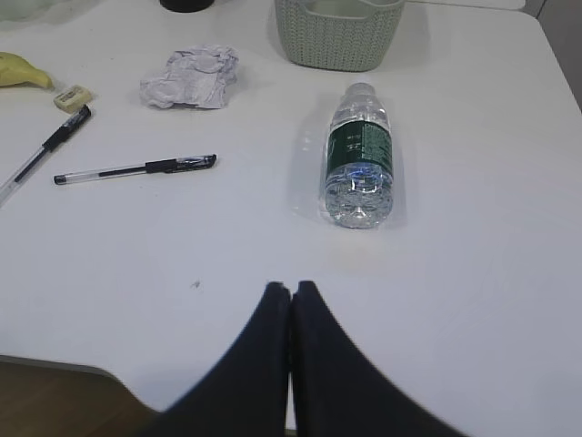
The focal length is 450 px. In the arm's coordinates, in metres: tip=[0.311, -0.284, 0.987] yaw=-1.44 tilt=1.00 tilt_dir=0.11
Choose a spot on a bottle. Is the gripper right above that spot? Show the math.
Bottle: pixel (358, 168)
Going straight down, the gripper lands at: (272, 415)
Offset right in the picture ≈ 0.070 m
Offset up in the picture ≈ 0.182 m
Picture right, in the arm's axes = (cos(yaw), sin(yaw)) = (cos(-1.44), sin(-1.44)) = (0.130, -0.991)
Picture up, in the arm's axes = (-sin(yaw), cos(yaw)) = (0.991, 0.130)
Move = offset right × picture right + offset up × picture up = 0.070 × (0.130, -0.991) + 0.182 × (0.991, 0.130) = (0.189, -0.046) m
New position = tip + move = (0.311, -0.284) + (0.189, -0.046) = (0.500, -0.330) m
Length of the move = √(0.189² + (-0.046)²) = 0.195 m
Lined up (within 0.02 m)? 0.195 ≥ 0.02, so no
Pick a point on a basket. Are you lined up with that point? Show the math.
Basket: pixel (344, 35)
Going straight down, the gripper lands at: (272, 415)
Offset right in the picture ≈ 0.079 m
Offset up in the picture ≈ 0.387 m
Picture right, in the arm's axes = (cos(yaw), sin(yaw)) = (cos(-1.44), sin(-1.44)) = (0.130, -0.991)
Picture up, in the arm's axes = (-sin(yaw), cos(yaw)) = (0.991, 0.130)
Move = offset right × picture right + offset up × picture up = 0.079 × (0.130, -0.991) + 0.387 × (0.991, 0.130) = (0.394, -0.028) m
New position = tip + move = (0.311, -0.284) + (0.394, -0.028) = (0.705, -0.312) m
Length of the move = √(0.394² + (-0.028)²) = 0.395 m
Lined up (within 0.02 m)? 0.395 ≥ 0.02, so no
